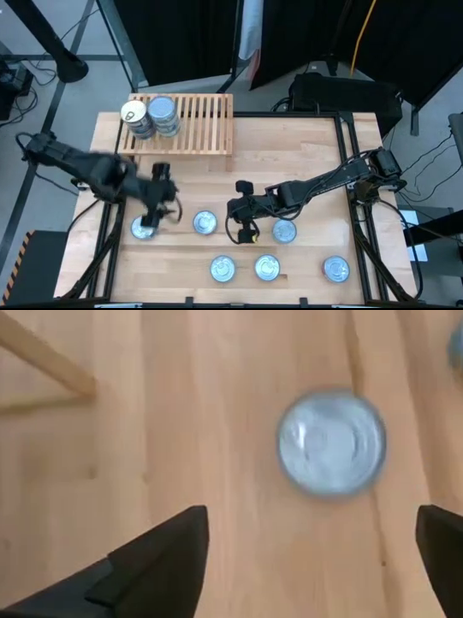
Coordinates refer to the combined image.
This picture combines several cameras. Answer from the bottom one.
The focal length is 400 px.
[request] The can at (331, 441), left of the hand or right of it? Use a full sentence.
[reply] Compared with the jaws, the can at (331, 441) is off to the right.
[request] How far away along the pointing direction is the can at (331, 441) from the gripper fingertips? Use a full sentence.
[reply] Measured along the approach axis, the fingertips are short of the can at (331, 441) by 203 mm.
